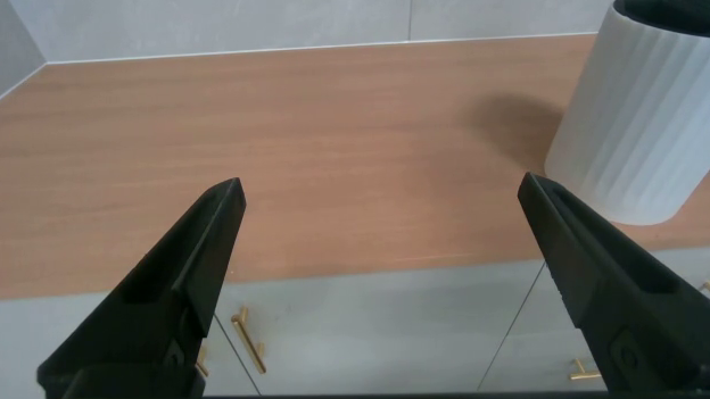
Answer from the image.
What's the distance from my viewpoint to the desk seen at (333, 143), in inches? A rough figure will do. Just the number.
21
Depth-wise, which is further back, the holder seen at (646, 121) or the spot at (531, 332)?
spot at (531, 332)
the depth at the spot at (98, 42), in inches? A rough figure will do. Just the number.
30
